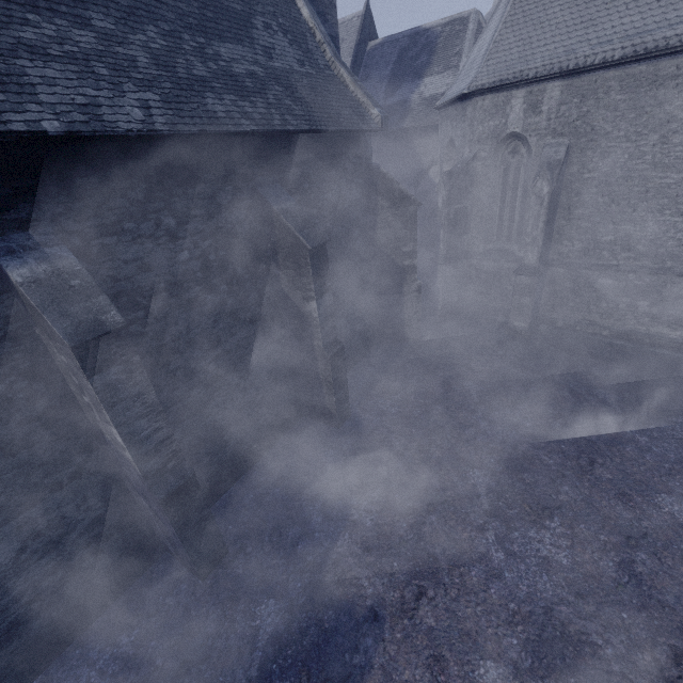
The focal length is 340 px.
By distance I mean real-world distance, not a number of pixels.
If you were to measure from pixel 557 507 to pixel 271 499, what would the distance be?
18.7 feet

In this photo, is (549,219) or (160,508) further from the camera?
(549,219)

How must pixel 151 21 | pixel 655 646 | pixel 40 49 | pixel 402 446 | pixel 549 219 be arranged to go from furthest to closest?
pixel 549 219, pixel 402 446, pixel 151 21, pixel 655 646, pixel 40 49

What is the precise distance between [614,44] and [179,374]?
1310 cm

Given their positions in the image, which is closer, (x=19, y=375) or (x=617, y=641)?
(x=19, y=375)

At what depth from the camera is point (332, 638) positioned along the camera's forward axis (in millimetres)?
5121

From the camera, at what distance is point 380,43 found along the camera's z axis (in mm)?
19109

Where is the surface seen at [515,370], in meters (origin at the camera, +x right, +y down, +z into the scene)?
(5.33, 0.90, 10.44)

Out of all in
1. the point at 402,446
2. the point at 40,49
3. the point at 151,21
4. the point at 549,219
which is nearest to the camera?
the point at 40,49

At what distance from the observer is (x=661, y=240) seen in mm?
9602

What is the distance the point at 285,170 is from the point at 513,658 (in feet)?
30.5

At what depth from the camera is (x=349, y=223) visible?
32.4 ft

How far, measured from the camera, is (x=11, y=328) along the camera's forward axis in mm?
4176

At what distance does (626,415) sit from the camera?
835cm

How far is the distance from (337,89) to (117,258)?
24.3ft

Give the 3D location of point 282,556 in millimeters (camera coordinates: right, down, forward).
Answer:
(-1089, 3955, 6281)

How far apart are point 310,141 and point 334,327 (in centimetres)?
435

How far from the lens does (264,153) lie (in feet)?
22.6

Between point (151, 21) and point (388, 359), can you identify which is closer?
point (151, 21)

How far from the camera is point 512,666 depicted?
4.63m

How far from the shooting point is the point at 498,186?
12.0 metres

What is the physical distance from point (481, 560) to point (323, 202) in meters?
8.38

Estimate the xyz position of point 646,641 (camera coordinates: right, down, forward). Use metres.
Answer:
(4.19, 4.13, 4.70)
